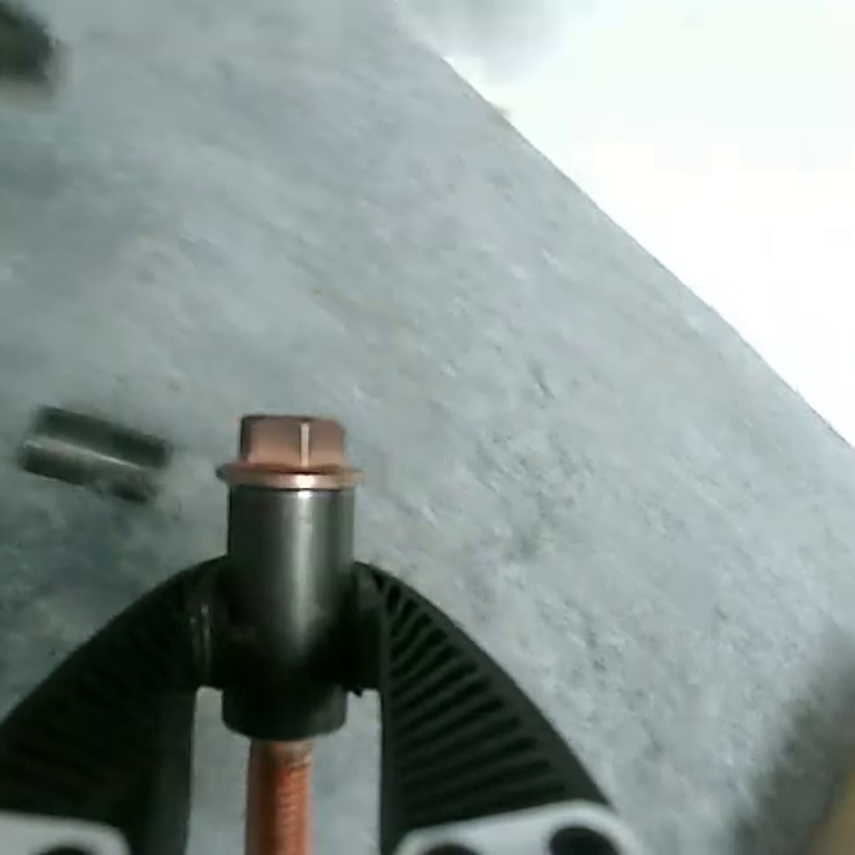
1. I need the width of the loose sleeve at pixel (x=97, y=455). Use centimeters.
1.7 cm
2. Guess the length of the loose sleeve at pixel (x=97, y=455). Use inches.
1.3 in
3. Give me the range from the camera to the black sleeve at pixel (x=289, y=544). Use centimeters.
11.4 cm
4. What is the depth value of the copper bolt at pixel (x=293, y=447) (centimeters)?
11.8 cm
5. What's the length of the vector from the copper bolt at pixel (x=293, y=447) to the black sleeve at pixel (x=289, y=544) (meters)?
0.014 m
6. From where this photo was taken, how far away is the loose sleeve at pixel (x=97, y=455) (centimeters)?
19.9 cm
